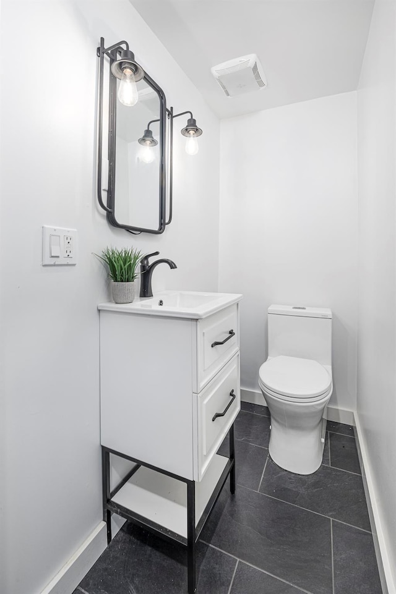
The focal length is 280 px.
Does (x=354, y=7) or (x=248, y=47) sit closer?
(x=354, y=7)

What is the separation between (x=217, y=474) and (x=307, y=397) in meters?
0.58

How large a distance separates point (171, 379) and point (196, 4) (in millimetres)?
1663

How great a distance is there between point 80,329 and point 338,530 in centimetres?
137

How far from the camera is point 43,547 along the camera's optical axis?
0.90 meters

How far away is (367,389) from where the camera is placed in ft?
4.96

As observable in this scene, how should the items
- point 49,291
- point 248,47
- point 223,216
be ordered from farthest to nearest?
point 223,216 → point 248,47 → point 49,291

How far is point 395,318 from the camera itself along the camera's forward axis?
975 mm

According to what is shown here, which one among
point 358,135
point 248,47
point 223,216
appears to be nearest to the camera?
point 248,47

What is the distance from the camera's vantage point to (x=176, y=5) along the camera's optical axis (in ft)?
4.23

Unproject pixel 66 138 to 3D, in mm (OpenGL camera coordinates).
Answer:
(-443, 536, -942)

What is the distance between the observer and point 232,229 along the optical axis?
2316 millimetres

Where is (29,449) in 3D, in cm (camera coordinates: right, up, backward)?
(-51, -46, -85)

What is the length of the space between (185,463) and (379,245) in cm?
121

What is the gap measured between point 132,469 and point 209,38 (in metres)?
2.20

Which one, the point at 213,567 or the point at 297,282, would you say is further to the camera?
the point at 297,282

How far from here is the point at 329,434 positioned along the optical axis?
1.88m

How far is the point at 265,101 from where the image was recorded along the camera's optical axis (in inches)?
79.8

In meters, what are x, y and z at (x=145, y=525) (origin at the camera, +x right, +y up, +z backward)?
(-0.20, -0.87, -1.07)

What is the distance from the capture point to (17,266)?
80 cm

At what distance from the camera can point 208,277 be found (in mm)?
2172

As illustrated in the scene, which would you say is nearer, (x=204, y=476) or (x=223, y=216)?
(x=204, y=476)

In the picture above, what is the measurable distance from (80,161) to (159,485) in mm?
1370
